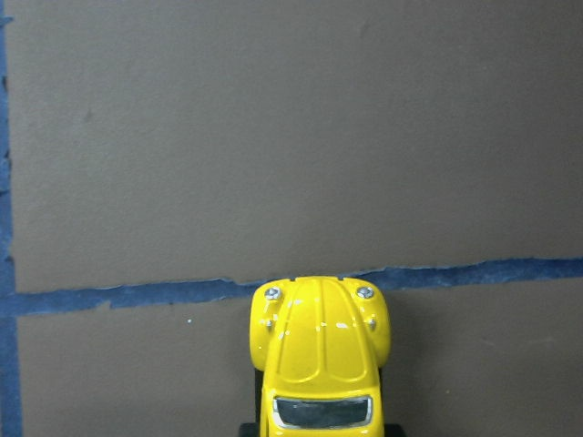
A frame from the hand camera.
Please tell me the depth of the spot at pixel column 398, row 104 as seen from the camera. (Unit: centimetres) A rough figure will do. Return JSON.

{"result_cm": 18}

Please report the distance between the lens and the spot at pixel column 253, row 176. (Unit: centimetres) A rough figure will do. Return JSON.

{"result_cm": 18}

How far from the camera would you say the spot at pixel column 405, row 327 is (centimetres)? A rough figure will do. Return JSON.

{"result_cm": 17}

How far is the spot at pixel column 383, row 179 from where the picture was taken (centimetres)? A rough figure will do. Return JSON.

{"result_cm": 18}

